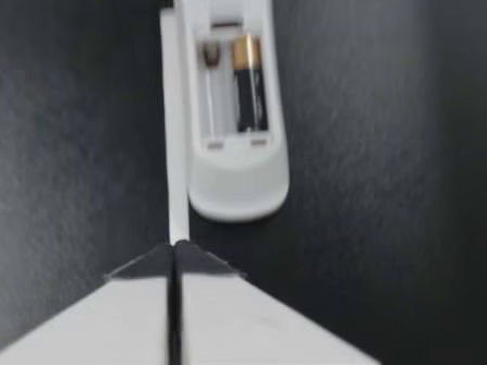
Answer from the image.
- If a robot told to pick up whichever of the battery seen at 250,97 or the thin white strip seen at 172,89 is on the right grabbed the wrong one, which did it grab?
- The thin white strip
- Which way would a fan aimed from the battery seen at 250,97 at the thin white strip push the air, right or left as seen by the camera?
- Left
